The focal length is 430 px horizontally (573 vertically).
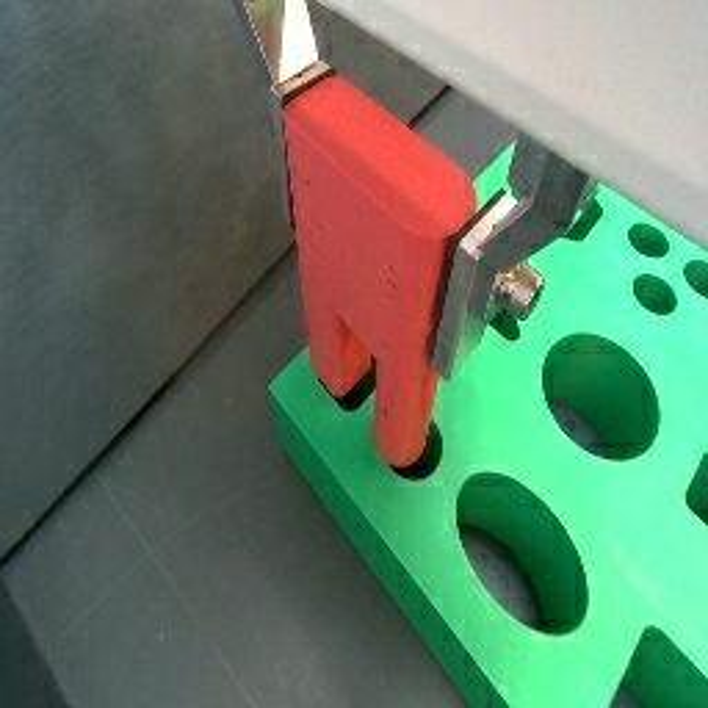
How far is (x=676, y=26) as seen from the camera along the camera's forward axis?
2.17 inches

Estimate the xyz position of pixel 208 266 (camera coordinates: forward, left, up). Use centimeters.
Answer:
(27.6, 8.7, 4.3)

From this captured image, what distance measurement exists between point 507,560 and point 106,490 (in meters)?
0.216

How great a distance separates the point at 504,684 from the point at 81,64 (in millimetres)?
299

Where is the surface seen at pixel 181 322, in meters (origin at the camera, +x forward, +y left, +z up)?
(0.267, 0.101, 0.016)

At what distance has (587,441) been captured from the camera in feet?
0.794

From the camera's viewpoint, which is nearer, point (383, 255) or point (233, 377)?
point (383, 255)

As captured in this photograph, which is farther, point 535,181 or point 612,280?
point 612,280

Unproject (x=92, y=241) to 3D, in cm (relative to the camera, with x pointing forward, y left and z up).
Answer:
(23.8, 14.0, 4.8)

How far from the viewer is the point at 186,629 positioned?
0.206 m

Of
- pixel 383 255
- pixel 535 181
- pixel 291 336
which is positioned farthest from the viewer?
pixel 291 336

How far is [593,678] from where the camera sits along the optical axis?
0.494ft

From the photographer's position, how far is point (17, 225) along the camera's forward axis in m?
0.219

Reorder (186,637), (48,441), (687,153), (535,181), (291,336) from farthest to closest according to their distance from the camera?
(291,336) → (48,441) → (186,637) → (535,181) → (687,153)

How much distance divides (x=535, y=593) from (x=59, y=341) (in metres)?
0.263

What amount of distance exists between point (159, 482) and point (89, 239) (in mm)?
108

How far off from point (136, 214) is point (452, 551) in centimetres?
21.8

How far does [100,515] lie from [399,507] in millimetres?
164

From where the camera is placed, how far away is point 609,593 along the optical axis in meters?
0.163

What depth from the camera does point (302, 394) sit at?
20.5cm

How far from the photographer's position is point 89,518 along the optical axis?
231 mm

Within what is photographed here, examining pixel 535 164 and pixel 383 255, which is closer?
pixel 535 164

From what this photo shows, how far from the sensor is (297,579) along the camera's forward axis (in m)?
0.216
